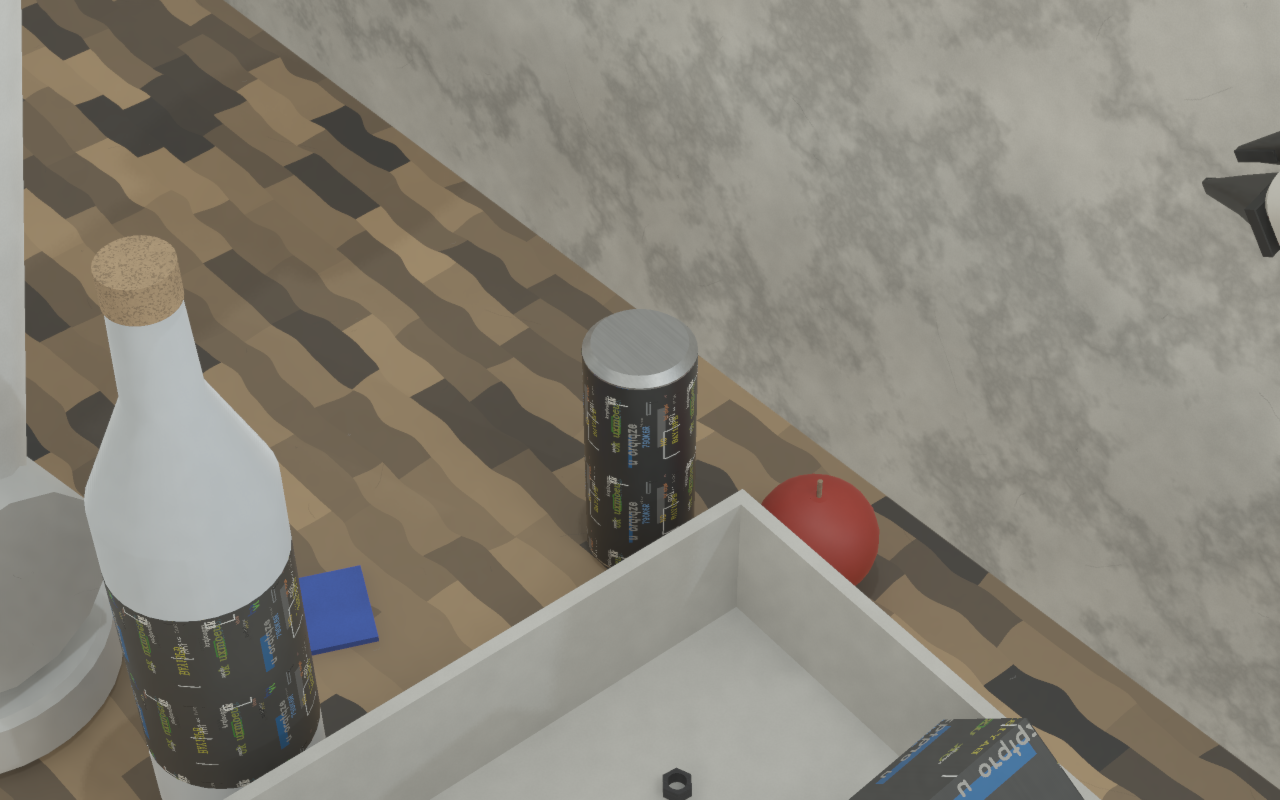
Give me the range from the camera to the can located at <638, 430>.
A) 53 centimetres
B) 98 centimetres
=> B)
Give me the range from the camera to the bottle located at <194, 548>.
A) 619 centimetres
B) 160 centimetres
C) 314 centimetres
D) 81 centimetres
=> D)
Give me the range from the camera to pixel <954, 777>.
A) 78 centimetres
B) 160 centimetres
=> A)
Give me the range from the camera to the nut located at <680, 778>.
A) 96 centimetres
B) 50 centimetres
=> A)
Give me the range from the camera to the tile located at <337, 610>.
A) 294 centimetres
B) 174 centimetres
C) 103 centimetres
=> C)
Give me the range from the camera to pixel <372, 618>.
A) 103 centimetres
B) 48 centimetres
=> A)
